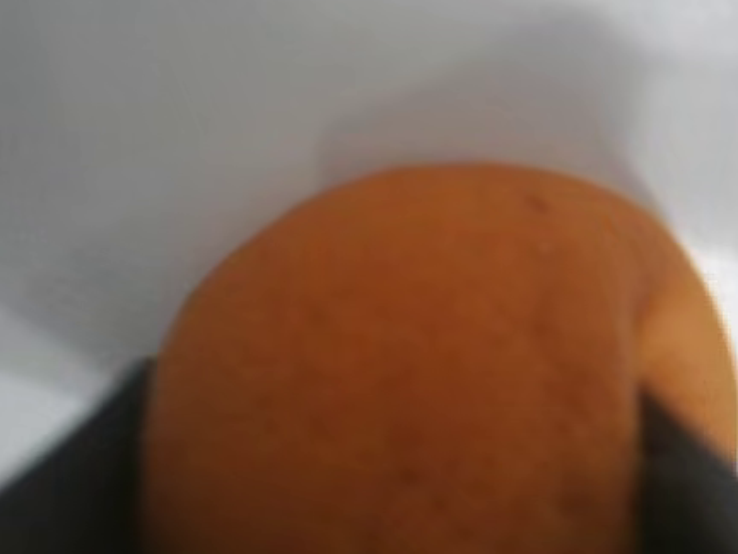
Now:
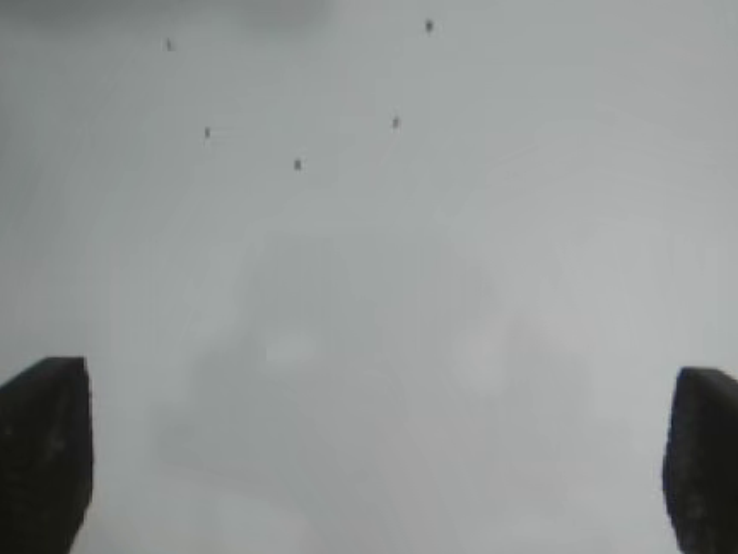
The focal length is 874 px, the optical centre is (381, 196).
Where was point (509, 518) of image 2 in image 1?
out of view
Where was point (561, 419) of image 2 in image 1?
out of view
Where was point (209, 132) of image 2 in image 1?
out of view
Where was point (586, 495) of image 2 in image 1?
out of view
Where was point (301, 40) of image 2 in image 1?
out of view
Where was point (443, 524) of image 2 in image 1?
out of view
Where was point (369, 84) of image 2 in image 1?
out of view
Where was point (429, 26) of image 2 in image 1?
out of view
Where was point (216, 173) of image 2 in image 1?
out of view
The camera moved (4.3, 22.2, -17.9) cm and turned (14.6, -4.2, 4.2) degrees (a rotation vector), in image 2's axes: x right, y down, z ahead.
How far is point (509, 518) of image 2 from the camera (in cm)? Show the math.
In image 1: out of view, so can't triangulate
Depth ≈ 34.1 cm
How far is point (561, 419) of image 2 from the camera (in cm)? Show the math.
In image 1: out of view, so can't triangulate
Depth ≈ 33.8 cm
